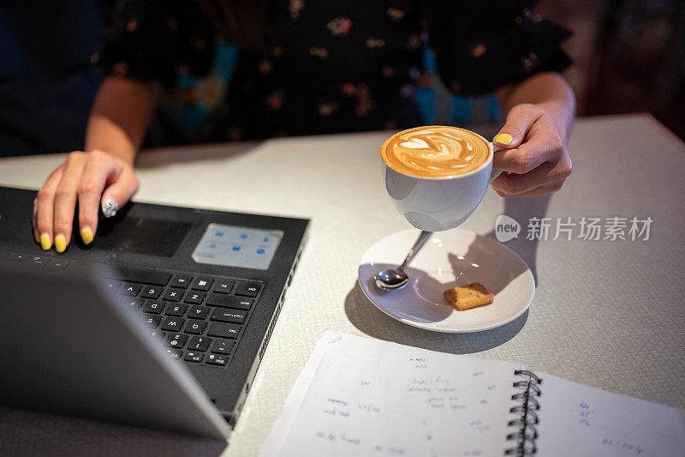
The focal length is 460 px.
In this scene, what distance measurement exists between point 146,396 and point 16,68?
1.31 m

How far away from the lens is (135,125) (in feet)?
3.26

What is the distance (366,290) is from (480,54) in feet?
1.79

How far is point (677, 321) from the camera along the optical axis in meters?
0.56

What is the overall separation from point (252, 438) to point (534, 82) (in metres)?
0.74

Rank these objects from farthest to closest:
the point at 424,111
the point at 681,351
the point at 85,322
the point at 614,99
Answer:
1. the point at 614,99
2. the point at 424,111
3. the point at 681,351
4. the point at 85,322

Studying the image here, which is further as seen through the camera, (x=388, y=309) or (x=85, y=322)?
(x=388, y=309)

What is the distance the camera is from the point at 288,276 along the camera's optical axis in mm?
607

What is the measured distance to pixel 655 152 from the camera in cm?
91

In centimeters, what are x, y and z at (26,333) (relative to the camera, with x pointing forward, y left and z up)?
(37, 26, -9)

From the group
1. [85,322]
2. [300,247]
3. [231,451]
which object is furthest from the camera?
[300,247]

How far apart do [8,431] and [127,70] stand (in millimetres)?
809

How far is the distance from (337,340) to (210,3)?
83cm

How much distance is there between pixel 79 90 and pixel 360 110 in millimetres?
882

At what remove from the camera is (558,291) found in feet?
2.00

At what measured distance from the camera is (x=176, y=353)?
19.3 inches

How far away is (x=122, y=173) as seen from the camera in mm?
788

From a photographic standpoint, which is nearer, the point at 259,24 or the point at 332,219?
the point at 332,219

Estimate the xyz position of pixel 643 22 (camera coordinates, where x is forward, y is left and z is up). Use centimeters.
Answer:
(339, -222, 152)

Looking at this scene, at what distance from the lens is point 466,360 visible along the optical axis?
50cm

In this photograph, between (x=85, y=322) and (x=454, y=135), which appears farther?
(x=454, y=135)

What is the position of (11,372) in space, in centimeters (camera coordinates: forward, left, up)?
(42, 30, -13)

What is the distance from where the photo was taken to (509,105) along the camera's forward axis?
0.86m
